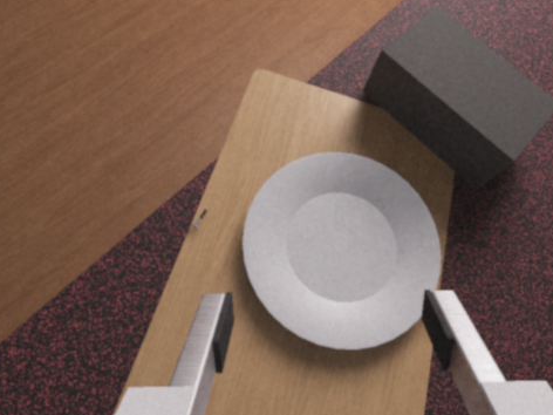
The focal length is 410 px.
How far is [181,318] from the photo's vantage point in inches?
17.22

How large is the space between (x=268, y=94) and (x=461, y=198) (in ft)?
0.945

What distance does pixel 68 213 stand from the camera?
135.7 centimetres

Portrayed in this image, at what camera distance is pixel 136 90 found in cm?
154.4

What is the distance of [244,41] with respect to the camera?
1.678 m

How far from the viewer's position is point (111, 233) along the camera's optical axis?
4.419 feet

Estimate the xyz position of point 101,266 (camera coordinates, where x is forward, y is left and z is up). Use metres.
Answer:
(0.449, 0.183, -0.062)

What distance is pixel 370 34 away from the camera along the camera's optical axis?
0.607 meters

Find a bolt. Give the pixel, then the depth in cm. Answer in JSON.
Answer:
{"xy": [199, 218], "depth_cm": 47.2}

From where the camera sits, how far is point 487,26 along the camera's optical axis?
64.0 cm

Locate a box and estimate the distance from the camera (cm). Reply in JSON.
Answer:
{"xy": [458, 97], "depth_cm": 47.5}

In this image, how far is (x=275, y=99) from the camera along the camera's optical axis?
0.547 metres

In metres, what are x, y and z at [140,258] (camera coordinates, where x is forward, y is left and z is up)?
(0.456, 0.145, -0.054)

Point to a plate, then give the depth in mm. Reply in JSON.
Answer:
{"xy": [341, 250], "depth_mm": 475}
